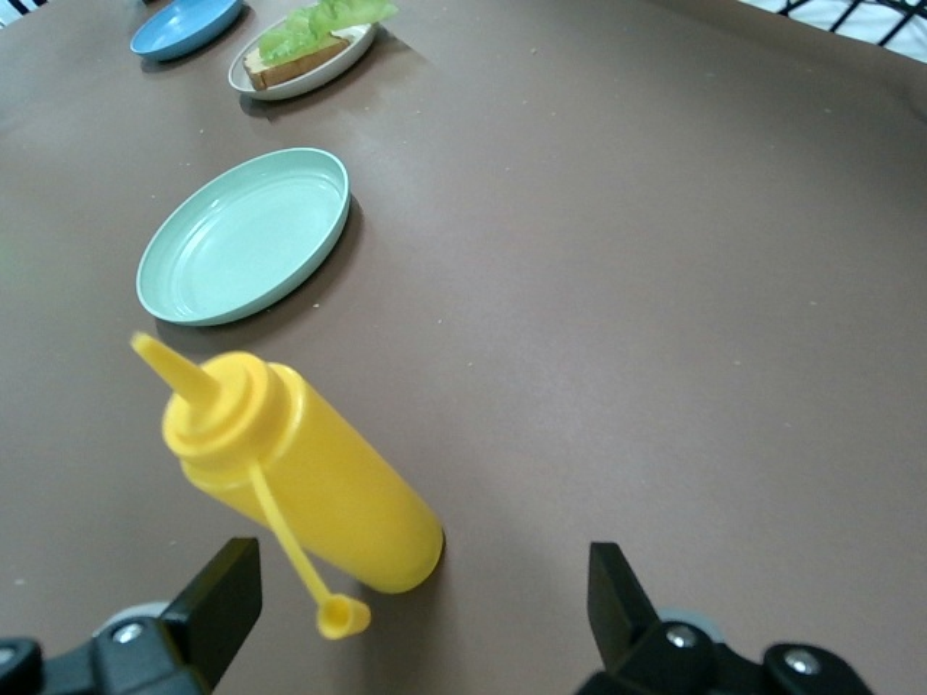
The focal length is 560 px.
Which side, right or left, should the arm veer to deliberately nudge the mint-green plate at (246, 239)?
[A] left
[B] right
[A] left

If the arm jogs its gripper a bit to the right in the camera image, does that move it toward or away from the yellow squeeze bottle at (252, 435)?
[A] away from
[B] toward
[A] away from

